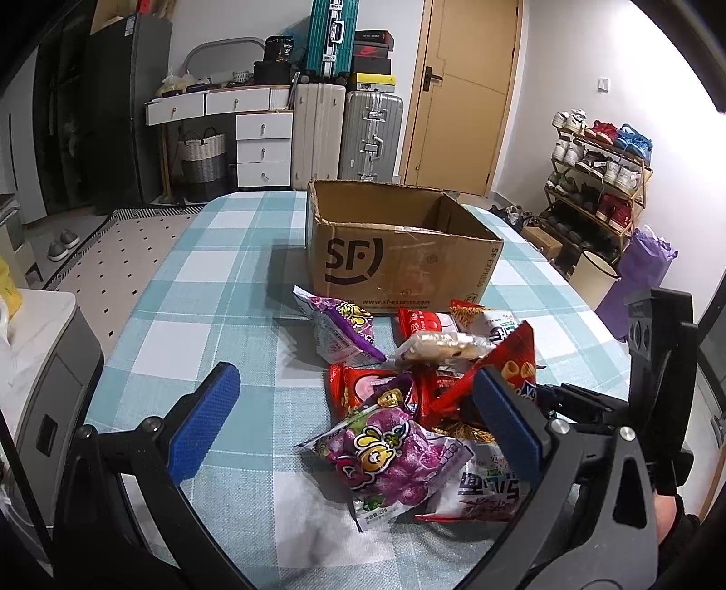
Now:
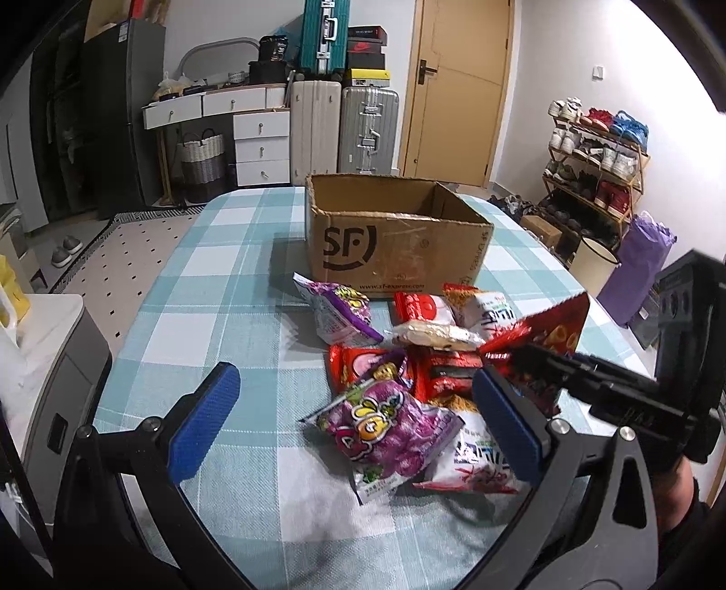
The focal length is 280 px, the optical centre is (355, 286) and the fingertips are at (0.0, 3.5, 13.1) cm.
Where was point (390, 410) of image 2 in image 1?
[395, 440]
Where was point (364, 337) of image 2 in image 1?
[366, 357]
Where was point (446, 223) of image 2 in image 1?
[456, 238]
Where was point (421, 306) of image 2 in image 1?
[426, 324]
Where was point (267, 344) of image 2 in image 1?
[263, 359]
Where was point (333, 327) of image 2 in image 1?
[334, 346]
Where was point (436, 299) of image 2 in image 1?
[441, 317]
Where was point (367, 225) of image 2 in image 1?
[374, 238]
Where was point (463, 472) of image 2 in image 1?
[468, 503]
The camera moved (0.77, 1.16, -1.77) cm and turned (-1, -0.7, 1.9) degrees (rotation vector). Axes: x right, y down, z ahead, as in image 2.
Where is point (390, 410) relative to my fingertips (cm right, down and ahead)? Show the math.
In image 1: (395, 440)
Lens distortion: too large to triangulate
Estimated depth ≈ 19.5 cm
Right of the camera ≈ 2.7 cm
Down from the camera ≈ 9.4 cm
Offset = (right, down, depth) - fingertips = (2.7, 9.4, 19.5) - (0.0, 3.5, 13.1) = (2.7, 5.9, 6.4) cm
Between the fingers? no
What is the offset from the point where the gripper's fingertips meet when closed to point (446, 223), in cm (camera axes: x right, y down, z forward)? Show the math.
In image 1: (456, 238)
Lens distortion: too large to triangulate
Estimated depth ≈ 31.7 cm
Right of the camera ≈ 10.9 cm
Down from the camera ≈ -7.6 cm
Offset = (right, down, depth) - fingertips = (10.9, -7.6, 31.7) - (0.0, 3.5, 13.1) = (10.9, -11.1, 18.6) cm
Between the fingers? no
